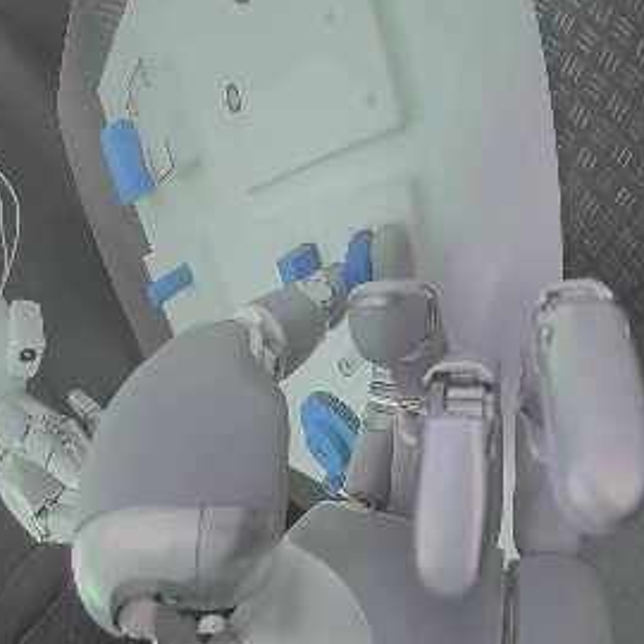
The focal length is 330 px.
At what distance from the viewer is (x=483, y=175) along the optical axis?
0.101 m

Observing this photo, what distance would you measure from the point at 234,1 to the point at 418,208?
12.1 centimetres

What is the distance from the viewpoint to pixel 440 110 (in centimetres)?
10.0

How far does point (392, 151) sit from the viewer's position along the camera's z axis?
0.383ft

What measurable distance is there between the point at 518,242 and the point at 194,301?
0.272 meters

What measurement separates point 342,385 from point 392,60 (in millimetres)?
150

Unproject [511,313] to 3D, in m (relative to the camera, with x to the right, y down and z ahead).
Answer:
(0.074, -0.003, 0.114)

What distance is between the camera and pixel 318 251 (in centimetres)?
15.9

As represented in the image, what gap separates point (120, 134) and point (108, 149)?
1.5cm

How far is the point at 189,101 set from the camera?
0.606ft

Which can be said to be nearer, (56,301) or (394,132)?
(394,132)

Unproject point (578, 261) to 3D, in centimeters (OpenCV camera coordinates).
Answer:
(9.3, -1.8, 9.4)

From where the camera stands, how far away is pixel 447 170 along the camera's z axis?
0.108 meters

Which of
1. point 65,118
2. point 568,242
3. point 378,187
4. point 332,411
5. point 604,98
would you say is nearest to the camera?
point 604,98

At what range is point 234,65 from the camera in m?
0.144

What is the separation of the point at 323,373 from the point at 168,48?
21.1 centimetres

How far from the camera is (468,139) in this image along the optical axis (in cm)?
9.8

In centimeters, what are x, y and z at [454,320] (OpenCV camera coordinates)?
(5.7, -0.1, 13.1)

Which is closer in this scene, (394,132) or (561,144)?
(561,144)

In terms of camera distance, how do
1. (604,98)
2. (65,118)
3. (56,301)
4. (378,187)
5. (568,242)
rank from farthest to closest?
(56,301) > (65,118) > (378,187) > (568,242) > (604,98)

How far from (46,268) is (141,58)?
3.748 feet

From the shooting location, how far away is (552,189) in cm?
8.8

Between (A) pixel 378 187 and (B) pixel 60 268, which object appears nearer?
(A) pixel 378 187
